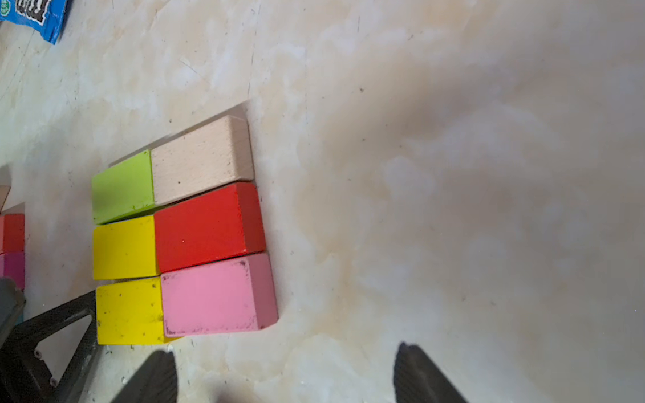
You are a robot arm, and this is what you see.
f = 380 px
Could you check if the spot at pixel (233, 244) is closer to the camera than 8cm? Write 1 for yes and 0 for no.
0

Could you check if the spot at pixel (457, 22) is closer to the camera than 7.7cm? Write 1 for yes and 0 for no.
0

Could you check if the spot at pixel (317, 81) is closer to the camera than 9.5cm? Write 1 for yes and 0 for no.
0

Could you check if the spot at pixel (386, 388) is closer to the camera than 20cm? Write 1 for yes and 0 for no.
1

